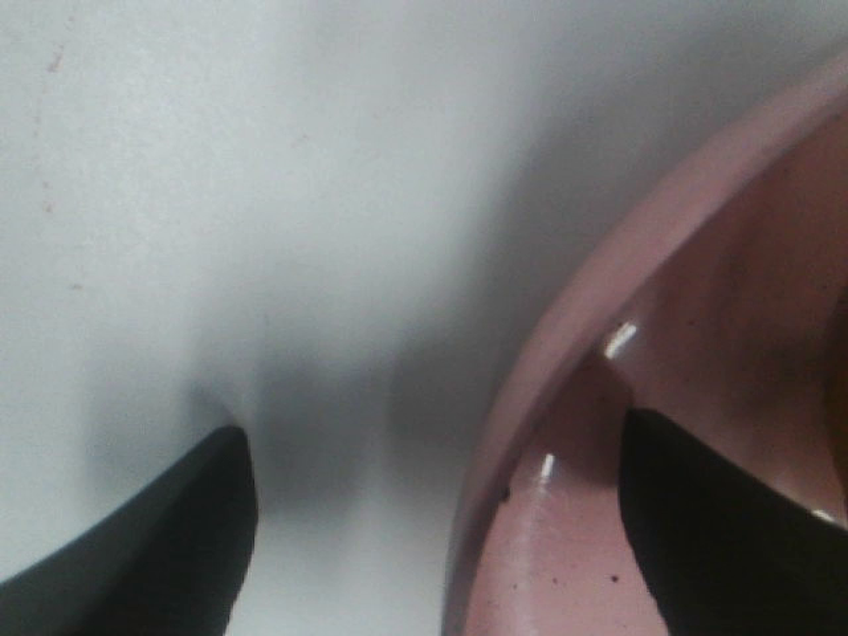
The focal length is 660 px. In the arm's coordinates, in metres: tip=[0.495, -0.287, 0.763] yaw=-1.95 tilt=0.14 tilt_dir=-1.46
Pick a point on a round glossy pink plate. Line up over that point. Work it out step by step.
Round glossy pink plate: pixel (525, 390)
Where the gripper would land: (426, 466)
Offset right in the image ~ 0.016 m
Offset up in the image ~ 0.017 m
Image right, in the arm's axes = (cos(yaw), sin(yaw)) = (cos(-1.95), sin(-1.95)) = (-0.370, -0.929)
Image up, in the arm's axes = (-sin(yaw), cos(yaw)) = (0.929, -0.370)
Move = offset right * image right + offset up * image up = 0.016 * (-0.370, -0.929) + 0.017 * (0.929, -0.370) = (0.010, -0.021) m
Target = tip + move = (0.495, -0.287) + (0.010, -0.021) = (0.505, -0.308) m
Distance to move = sqrt(0.010**2 + (-0.021)**2) = 0.023 m
Lined up before the move (within 0.02 m)? 0.023 >= 0.02, so no
